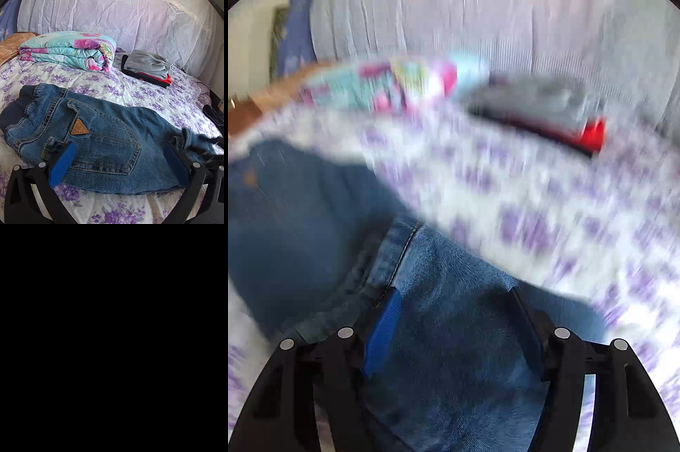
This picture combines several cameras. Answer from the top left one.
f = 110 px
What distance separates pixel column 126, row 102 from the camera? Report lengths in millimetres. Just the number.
285
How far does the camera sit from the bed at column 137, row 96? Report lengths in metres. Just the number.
0.344
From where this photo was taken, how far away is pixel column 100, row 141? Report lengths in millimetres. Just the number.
133
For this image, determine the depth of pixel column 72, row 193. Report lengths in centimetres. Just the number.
8.9
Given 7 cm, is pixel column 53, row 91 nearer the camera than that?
No.
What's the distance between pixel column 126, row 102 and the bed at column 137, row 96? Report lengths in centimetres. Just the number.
7.9
